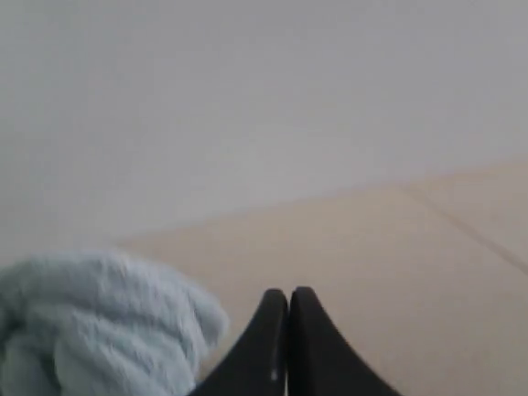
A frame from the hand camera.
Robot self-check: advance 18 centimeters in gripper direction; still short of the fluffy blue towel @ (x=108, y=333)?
No.
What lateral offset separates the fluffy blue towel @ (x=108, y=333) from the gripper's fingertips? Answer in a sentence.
To be in line with the fluffy blue towel @ (x=108, y=333), the fingertips should slide 3.5 inches to the left.
